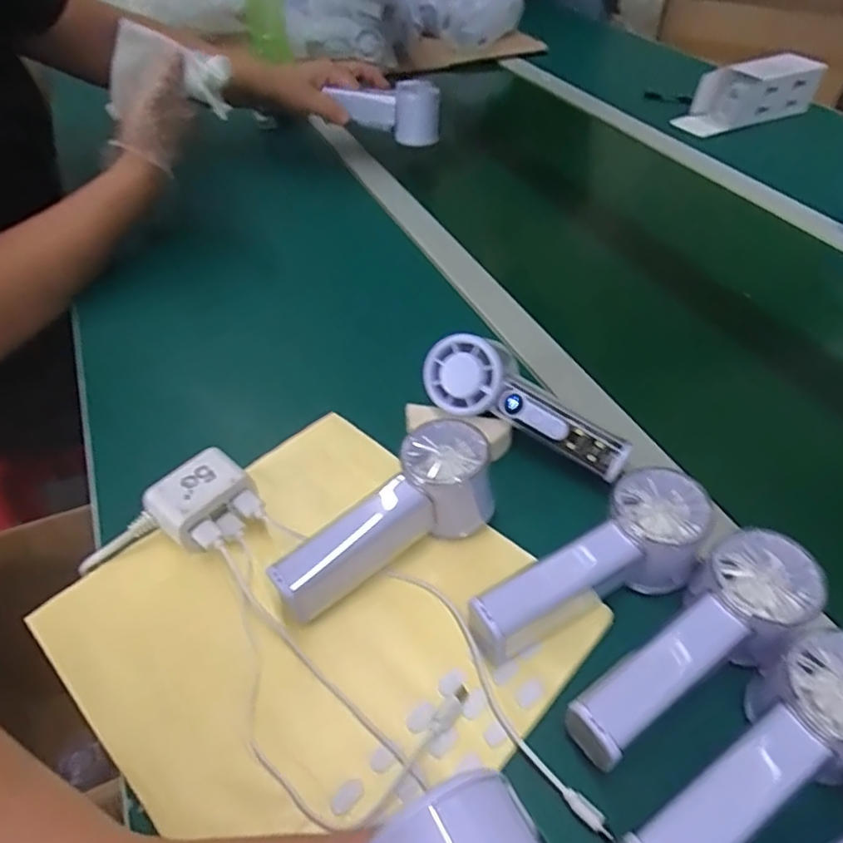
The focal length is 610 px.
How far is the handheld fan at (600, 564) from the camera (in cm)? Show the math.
Edge pixels: (490, 662), (703, 488)
Actual size: about 16.0 cm
Size in pixels = sqrt((703 - 490)^2 + (662 - 488)^2) = 275 px
Distance from the camera = focal length * actual size / size in pixels = 610 * 16.0 / 275 = 35.5 cm
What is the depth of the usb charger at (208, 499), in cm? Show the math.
Edge pixels: (160, 529), (245, 471)
Actual size: about 6.8 cm
Size in pixels = sqrt((245 - 160)^2 + (529 - 471)^2) = 103 px
Distance from the camera = focal length * actual size / size in pixels = 610 * 6.8 / 103 = 40.3 cm
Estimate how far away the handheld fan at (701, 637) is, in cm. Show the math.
Edge pixels: (567, 732), (809, 553)
Actual size: about 16.0 cm
Size in pixels = sqrt((809 - 567)^2 + (732 - 553)^2) = 301 px
Distance from the camera = focal length * actual size / size in pixels = 610 * 16.0 / 301 = 32.4 cm
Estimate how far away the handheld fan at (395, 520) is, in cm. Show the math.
Edge pixels: (267, 574), (493, 451)
Actual size: about 15.9 cm
Size in pixels = sqrt((493 - 267)^2 + (574 - 451)^2) = 257 px
Distance from the camera = focal length * actual size / size in pixels = 610 * 15.9 / 257 = 37.7 cm
